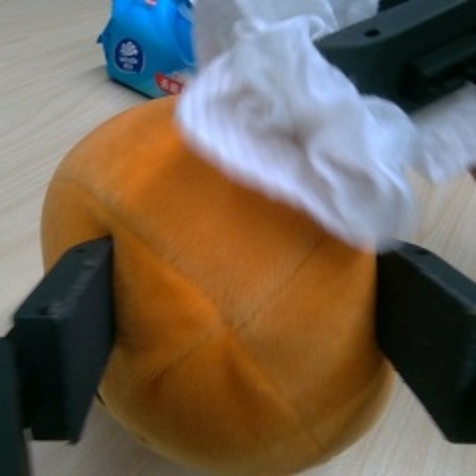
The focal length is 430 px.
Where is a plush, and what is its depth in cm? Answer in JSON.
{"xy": [248, 381], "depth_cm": 8.1}
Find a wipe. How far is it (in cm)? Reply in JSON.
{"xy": [316, 143], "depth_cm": 8.2}
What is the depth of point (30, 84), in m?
0.371
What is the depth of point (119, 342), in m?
0.091
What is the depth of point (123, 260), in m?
0.089
